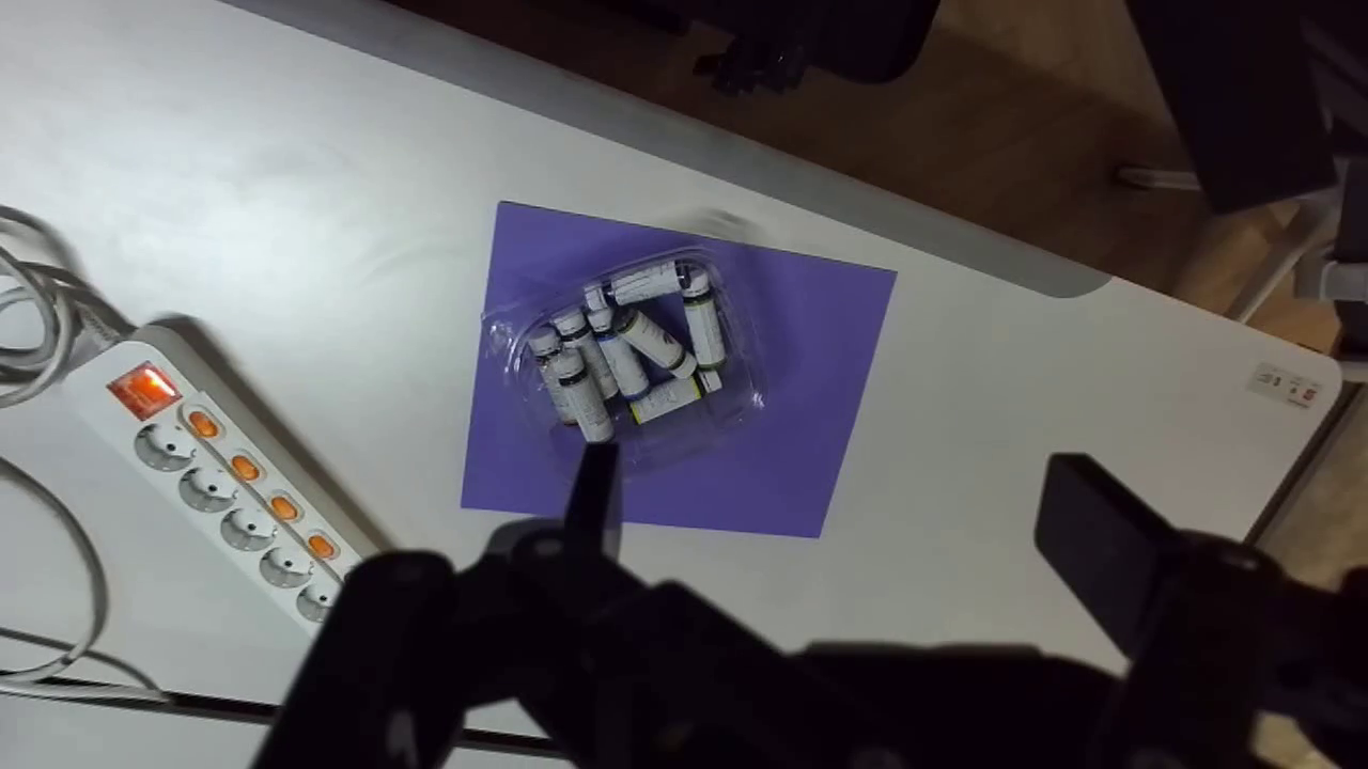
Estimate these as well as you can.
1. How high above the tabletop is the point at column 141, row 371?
It's 1.4 inches up.
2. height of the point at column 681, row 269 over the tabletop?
Its height is 0.8 inches.
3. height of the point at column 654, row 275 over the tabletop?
Its height is 0.9 inches.
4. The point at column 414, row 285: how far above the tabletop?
It's 0.0 inches up.
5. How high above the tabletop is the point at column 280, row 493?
Its height is 1.3 inches.
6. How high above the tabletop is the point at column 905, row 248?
Its height is 0.0 inches.
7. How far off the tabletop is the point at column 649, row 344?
Its height is 1.2 inches.
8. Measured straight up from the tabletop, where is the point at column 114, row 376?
Its height is 1.4 inches.
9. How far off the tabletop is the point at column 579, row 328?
It's 0.9 inches up.
